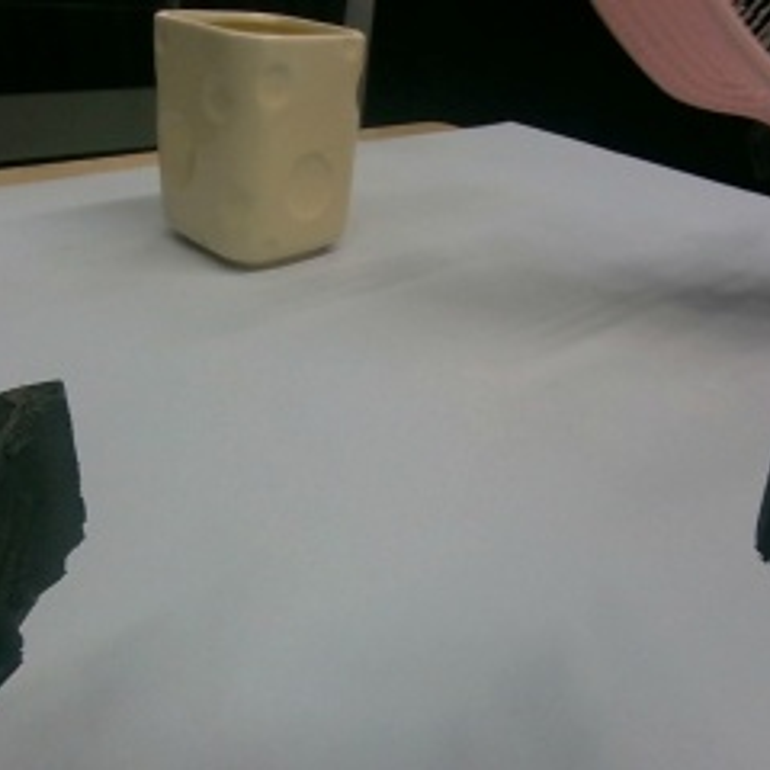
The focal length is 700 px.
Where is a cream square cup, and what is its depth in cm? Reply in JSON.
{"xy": [255, 72], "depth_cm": 30.3}
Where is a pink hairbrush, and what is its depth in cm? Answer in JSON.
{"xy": [736, 56], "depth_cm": 27.1}
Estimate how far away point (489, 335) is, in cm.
32.6
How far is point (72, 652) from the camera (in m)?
0.165
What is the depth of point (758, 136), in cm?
31.0
